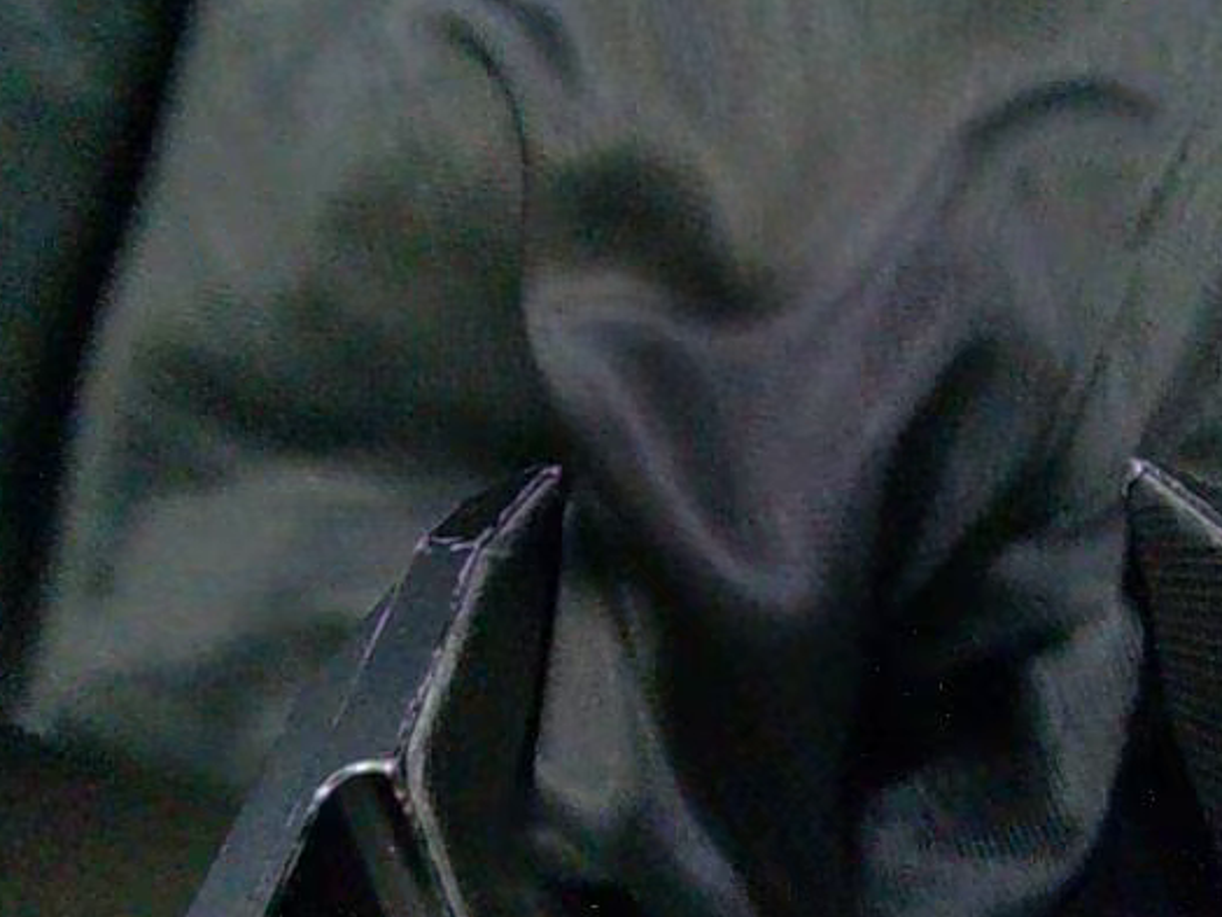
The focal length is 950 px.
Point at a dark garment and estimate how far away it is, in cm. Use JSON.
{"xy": [822, 185], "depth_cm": 9.0}
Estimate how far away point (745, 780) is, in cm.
9.0
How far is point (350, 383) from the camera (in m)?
0.105
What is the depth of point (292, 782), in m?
0.063
